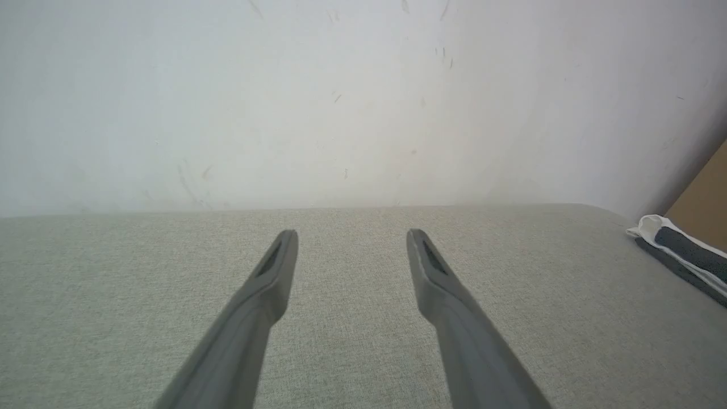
<question>How far is pixel (145, 72) located from pixel (633, 179) (inches)? Format: JSON</question>
<answer>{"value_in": 44.6}</answer>
<question>How far is it from pixel (75, 346) over to pixel (458, 322) (inches)? Format: JSON</question>
<answer>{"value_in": 9.5}</answer>
<question>Is it pixel (157, 263) or pixel (461, 177) that's closer to the camera? Format: JSON</question>
<answer>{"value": "pixel (157, 263)"}</answer>
<question>Depth reading at pixel (633, 179) (inches)? Format: JSON</question>
<answer>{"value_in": 30.1}</answer>
